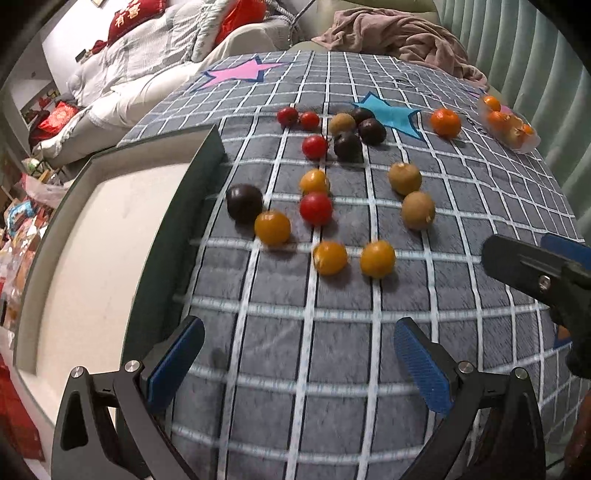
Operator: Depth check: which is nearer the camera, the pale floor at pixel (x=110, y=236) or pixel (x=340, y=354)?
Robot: When the pale floor at pixel (x=110, y=236) and pixel (x=340, y=354) are compared by distance to the camera, the closer is pixel (x=340, y=354).
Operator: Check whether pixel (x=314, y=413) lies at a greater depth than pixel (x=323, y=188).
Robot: Nope.
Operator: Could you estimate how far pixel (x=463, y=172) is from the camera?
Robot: Pixel (x=463, y=172) sits 177 mm from the camera.
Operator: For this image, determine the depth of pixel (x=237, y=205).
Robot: In camera coordinates, pixel (x=237, y=205) has a depth of 147 mm.
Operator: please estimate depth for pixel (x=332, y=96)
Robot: The camera is separated from pixel (x=332, y=96) by 257 mm.
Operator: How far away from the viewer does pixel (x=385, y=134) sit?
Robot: The picture puts pixel (x=385, y=134) at a depth of 190 mm.
